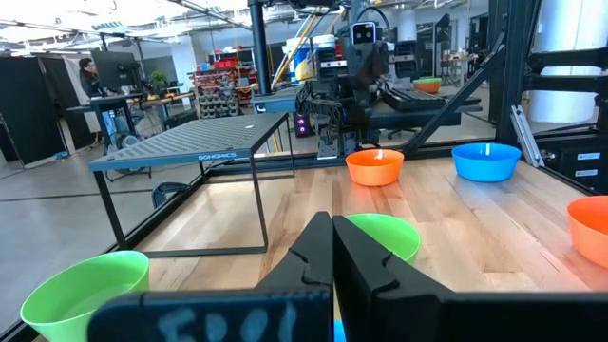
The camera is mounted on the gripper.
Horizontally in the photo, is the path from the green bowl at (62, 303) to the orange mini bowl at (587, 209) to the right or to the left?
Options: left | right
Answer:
right
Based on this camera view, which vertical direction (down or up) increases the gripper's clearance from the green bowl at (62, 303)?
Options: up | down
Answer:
up
